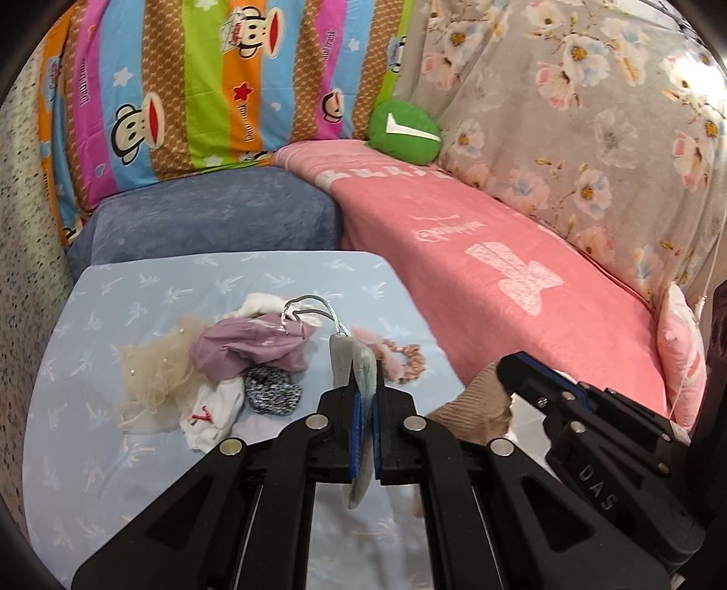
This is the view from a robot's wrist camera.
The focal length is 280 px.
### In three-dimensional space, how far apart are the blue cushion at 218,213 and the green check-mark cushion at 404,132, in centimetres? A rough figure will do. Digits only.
89

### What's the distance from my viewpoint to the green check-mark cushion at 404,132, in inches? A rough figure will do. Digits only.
43

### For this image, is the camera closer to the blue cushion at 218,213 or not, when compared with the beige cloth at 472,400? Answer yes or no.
no

